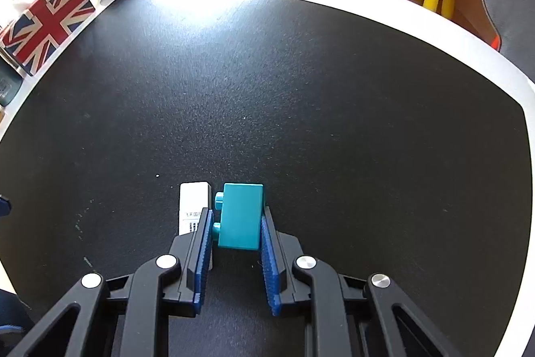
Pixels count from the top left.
Report the depth value at the teal toy brick.
Answer: approx. 11.5 cm
What's the actual width across the teal toy brick?
Answer: approx. 1.8 cm
How much does the teal toy brick measure along its longest side?
Answer: approx. 3.1 cm
